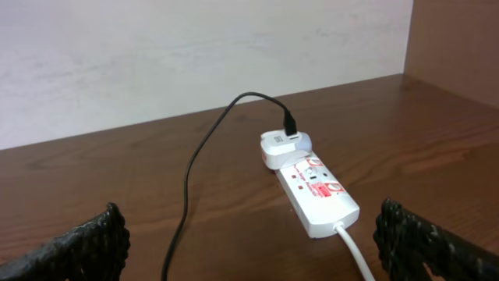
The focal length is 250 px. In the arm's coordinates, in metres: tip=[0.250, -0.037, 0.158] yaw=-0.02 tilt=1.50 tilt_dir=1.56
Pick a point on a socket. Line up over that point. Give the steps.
Socket: at (316, 191)
Going straight down, the gripper lands: below the image
Gap right in the image ~ 0.064 m
Gap up in the image ~ 0.169 m
Image right, in the arm's axes = (cos(yaw), sin(yaw)) = (cos(-0.02), sin(-0.02)) = (1.000, -0.020)
Image up, in the arm's axes = (-sin(yaw), cos(yaw)) = (0.020, 1.000)
Move = gap right * image right + gap up * image up = 0.064 * (1.000, -0.020) + 0.169 * (0.020, 1.000) = (0.067, 0.168) m
New position = tip + move = (0.250, -0.037) + (0.067, 0.168) = (0.317, 0.131) m
Distance to move = sqrt(0.067**2 + 0.168**2) = 0.181 m
Lined up to begin with (within 0.02 m)? 0.181 >= 0.02, so no
